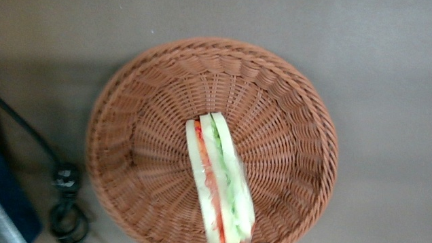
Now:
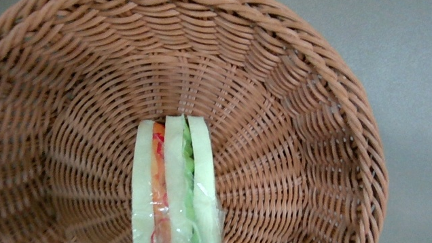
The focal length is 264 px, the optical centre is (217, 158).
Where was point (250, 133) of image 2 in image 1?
[252, 114]
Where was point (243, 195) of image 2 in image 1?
[255, 152]
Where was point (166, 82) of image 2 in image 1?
[196, 94]
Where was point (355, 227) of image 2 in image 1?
[322, 157]
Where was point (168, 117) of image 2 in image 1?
[201, 116]
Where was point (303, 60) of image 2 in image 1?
[272, 69]
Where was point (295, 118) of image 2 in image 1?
[278, 99]
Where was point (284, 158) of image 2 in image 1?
[276, 125]
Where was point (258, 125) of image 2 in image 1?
[256, 108]
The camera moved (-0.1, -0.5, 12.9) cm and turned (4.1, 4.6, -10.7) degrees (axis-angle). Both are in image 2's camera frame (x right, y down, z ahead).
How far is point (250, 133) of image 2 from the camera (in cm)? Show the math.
Same point in image 1: (252, 114)
Lens distortion: small
With the camera's turn undone = (252, 114) rotated by (-4.1, -4.6, 10.7) degrees = (236, 139)
Disparity in x = 236 - 250 = -14 px
Pixels from centre = 236 - 217 = 19 px
Depth = (focal length × move right - pixels from centre × move ahead) / disparity = (264 × (-0.1) - 19 × 12.9) / (-14) = (-26.4 - 245.1) / (-14) = -271.5 / (-14) = 19.4 cm
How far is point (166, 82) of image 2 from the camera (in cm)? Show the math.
Same point in image 1: (196, 94)
Lens distortion: small
With the camera's turn undone = (196, 94) rotated by (-4.1, -4.6, 10.7) degrees = (186, 108)
Disparity in y = 108 - 82 = 26 px
Pixels from centre = 108 - 158 = -50 px
Depth = (focal length × move down - pixels from centre × move ahead) / disparity = (264 × (-0.5) - (-50) × 12.9) / 26 = (-132 - (-645)) / 26 = 513 / 26 = 19.7 cm
